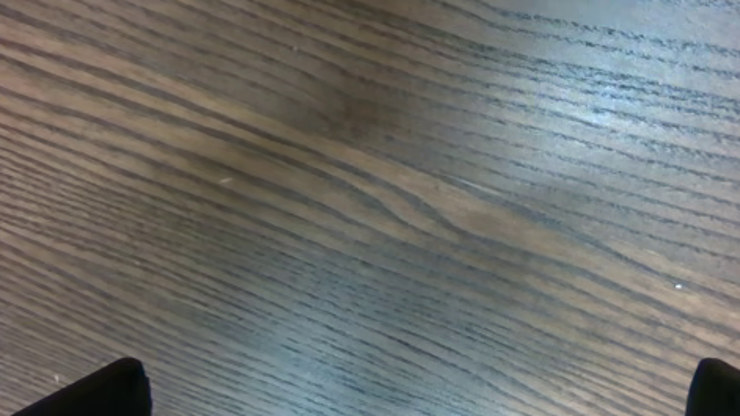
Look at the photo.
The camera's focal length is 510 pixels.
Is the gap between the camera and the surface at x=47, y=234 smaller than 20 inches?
Yes.

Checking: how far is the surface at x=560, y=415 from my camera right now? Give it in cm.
17.1 centimetres.

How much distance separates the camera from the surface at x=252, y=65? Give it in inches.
6.3 inches.

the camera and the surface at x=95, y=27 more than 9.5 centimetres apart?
Yes.

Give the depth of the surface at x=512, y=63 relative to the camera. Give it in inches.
5.8 inches.

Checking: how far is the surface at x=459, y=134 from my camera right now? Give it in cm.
15.4 centimetres.

